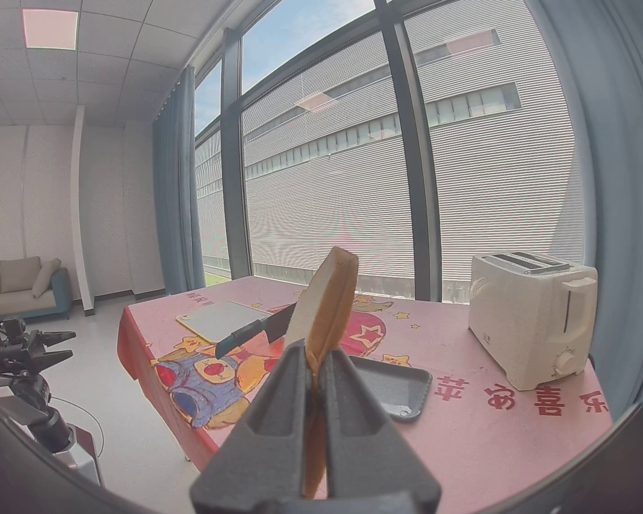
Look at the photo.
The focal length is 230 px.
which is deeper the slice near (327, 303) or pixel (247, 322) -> My answer is pixel (247, 322).
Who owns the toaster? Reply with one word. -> Unknown
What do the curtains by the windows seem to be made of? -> They seem to be made of fabric.
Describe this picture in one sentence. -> A gripper holds a slice of bread over a pink-covered table with a toaster, a knife and a dark tray, beside large windows.
